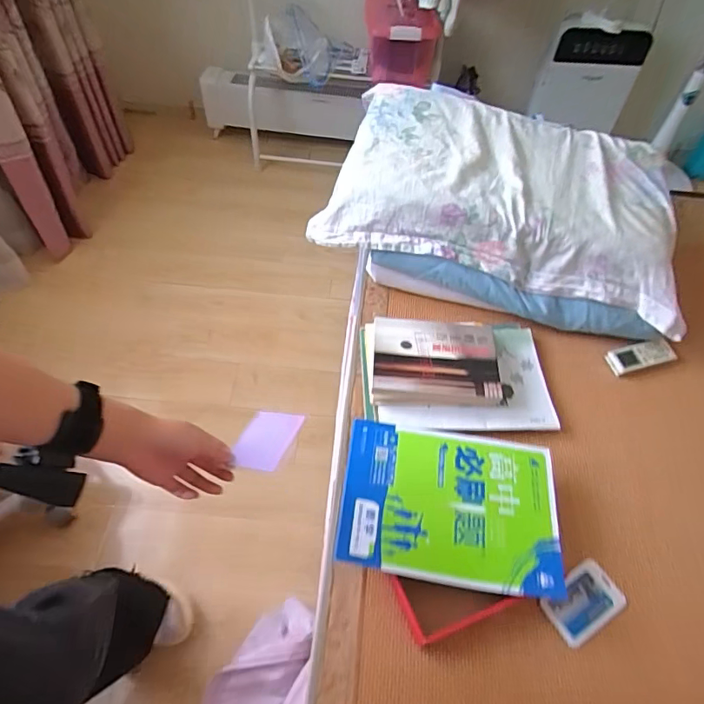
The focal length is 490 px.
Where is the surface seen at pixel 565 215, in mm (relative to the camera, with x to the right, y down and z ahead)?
(389, -250, 886)

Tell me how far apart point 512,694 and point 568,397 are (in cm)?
46.0

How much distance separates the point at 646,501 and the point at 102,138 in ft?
6.84

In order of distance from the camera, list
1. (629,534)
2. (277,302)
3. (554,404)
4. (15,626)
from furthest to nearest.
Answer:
(277,302) → (554,404) → (629,534) → (15,626)

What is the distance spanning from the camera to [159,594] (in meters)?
0.98

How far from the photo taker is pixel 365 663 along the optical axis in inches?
23.45

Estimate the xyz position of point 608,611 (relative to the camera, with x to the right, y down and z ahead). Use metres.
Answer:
(0.345, 0.348, 0.652)

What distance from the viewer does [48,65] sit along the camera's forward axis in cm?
155.7

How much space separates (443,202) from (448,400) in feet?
1.14

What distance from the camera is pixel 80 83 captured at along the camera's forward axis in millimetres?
1662

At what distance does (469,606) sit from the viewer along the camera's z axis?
1.991 feet

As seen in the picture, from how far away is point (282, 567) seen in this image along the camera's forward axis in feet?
3.61

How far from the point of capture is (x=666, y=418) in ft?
2.77

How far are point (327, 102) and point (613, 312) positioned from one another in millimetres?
1494

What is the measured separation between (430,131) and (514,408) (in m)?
0.55

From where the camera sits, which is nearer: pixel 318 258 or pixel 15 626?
pixel 15 626

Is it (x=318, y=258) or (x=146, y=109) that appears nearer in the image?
(x=318, y=258)

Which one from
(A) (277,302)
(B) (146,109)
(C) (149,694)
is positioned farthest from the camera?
(B) (146,109)

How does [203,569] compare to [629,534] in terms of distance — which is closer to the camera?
[629,534]

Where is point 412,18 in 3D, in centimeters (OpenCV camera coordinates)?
(19.8, -109.2, 159.1)

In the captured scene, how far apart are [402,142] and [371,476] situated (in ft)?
2.07

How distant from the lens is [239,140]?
2.11 m

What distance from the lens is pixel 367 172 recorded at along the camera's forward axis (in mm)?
897
